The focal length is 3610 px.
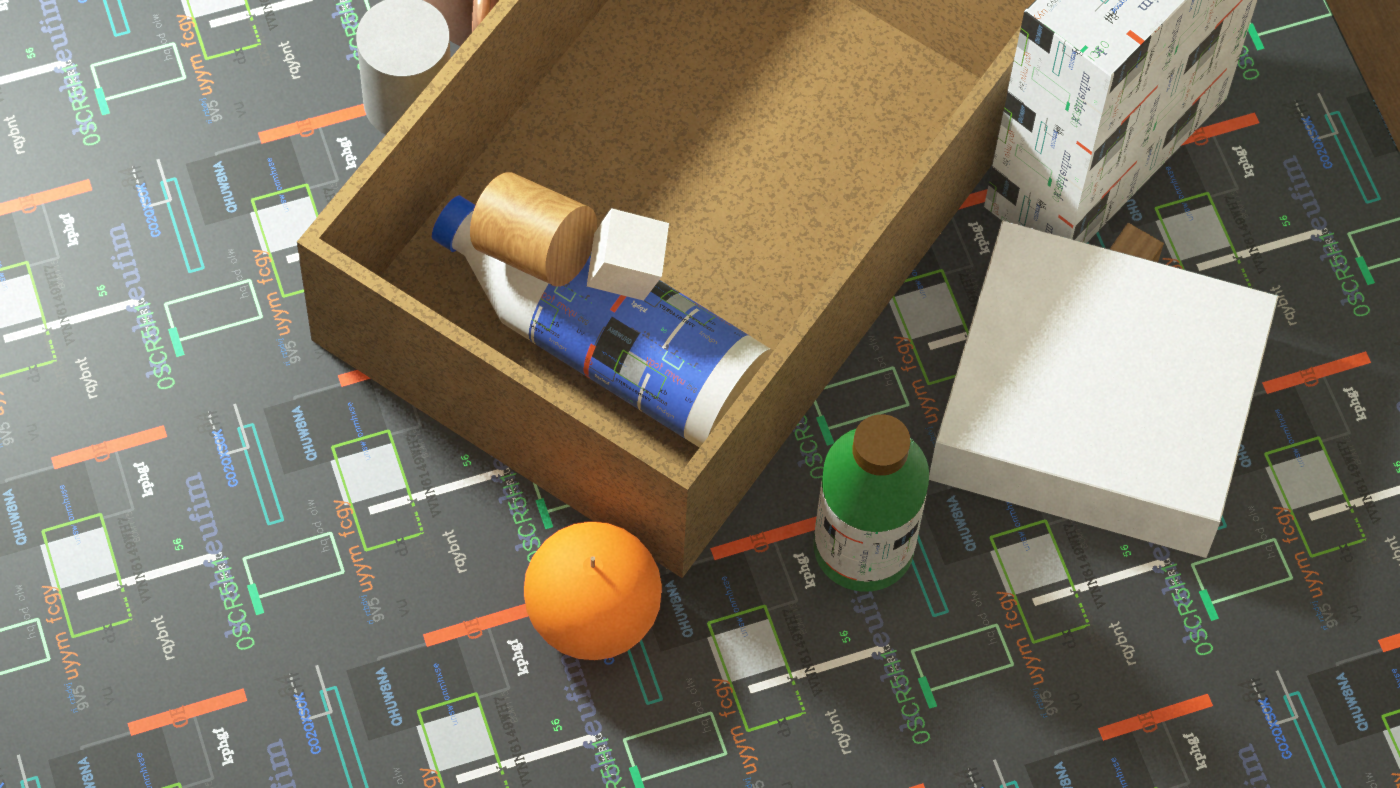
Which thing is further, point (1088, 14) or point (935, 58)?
point (935, 58)

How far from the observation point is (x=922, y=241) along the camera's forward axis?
82.51 inches

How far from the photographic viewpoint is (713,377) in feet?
6.58

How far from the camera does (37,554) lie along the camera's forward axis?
2022mm

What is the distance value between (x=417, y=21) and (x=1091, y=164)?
15.79 inches

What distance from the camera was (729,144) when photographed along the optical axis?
2.15m

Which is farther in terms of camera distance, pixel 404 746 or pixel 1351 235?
pixel 1351 235

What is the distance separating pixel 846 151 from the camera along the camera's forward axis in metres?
2.15

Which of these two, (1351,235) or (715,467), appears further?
(1351,235)

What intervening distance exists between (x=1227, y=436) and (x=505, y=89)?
1.530 feet

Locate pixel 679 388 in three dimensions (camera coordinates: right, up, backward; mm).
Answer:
(-11, 3, -2009)

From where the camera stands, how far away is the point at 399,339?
200.0 centimetres

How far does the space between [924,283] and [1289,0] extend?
303 mm

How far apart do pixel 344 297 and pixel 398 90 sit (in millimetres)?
156

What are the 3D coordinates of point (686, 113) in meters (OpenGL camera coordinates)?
(-0.008, 0.168, -2.155)

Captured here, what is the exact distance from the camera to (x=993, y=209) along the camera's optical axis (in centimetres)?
213.0

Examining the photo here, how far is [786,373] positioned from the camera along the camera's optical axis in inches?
77.69
